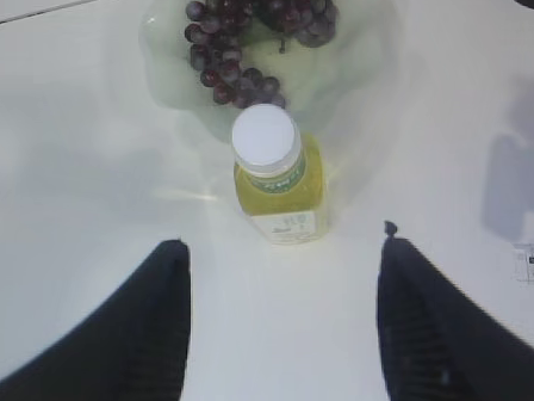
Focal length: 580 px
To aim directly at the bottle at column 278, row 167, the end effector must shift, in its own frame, down.
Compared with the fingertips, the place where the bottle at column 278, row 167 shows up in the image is higher.
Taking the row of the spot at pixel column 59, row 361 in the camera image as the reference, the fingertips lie above it.
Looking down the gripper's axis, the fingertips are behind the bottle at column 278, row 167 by 0.21m.
